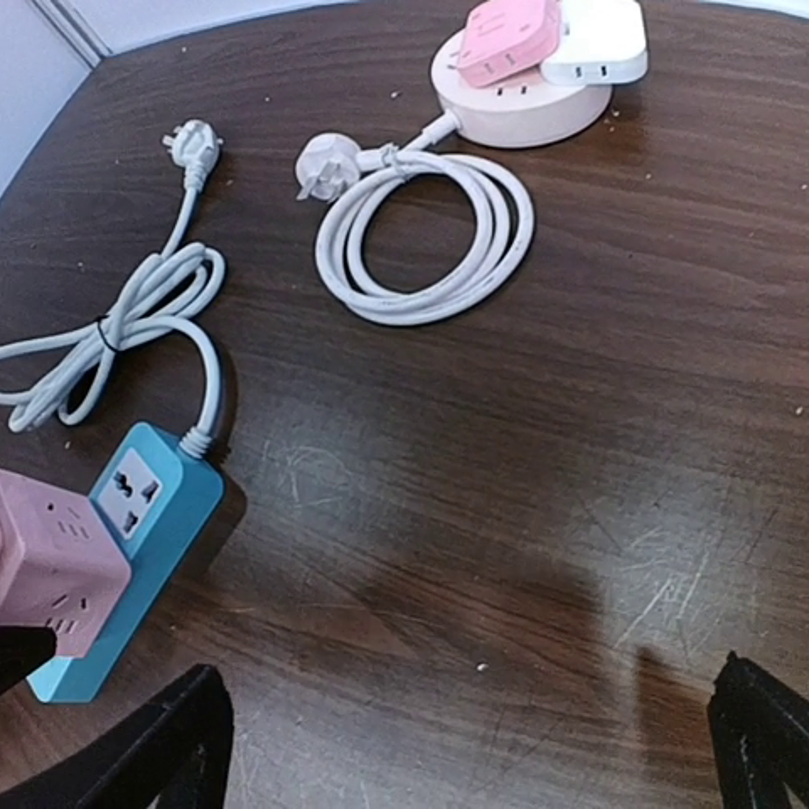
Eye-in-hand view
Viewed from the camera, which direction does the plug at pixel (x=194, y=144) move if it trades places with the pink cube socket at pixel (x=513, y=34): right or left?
Right

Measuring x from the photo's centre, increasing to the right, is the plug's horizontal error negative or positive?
Negative

